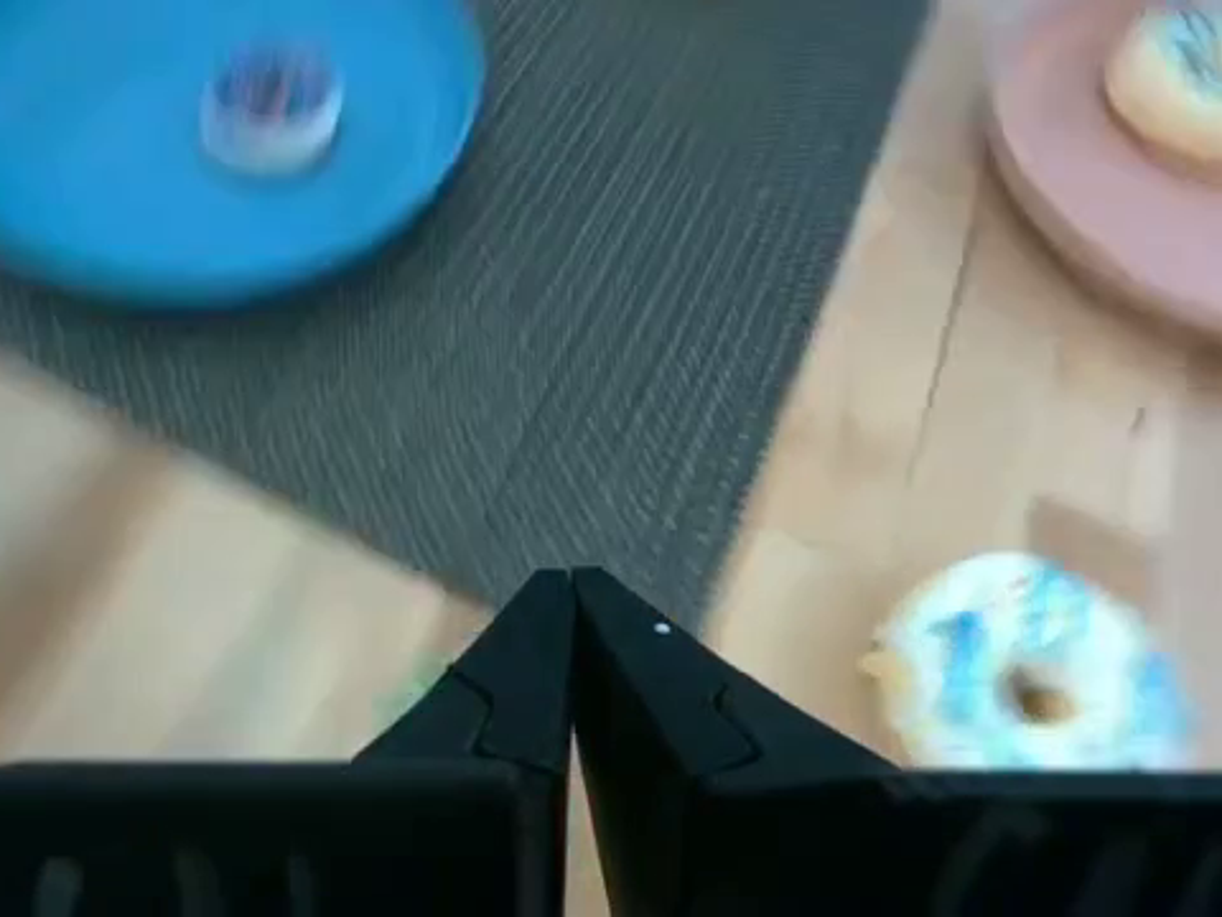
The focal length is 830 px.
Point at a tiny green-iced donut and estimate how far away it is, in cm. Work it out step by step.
Position in the image: (1017, 663)
Opposite edges: (864, 661), (1169, 661)
Size in the image = 1169 − 864 = 305 px
Physical size ≈ 8.5 cm
Depth = focal length × physical size / size in the image = 830 × 8.5 / 305 = 23.1 cm
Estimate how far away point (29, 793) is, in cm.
3.5
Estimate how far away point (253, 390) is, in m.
0.265
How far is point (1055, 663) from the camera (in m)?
0.226
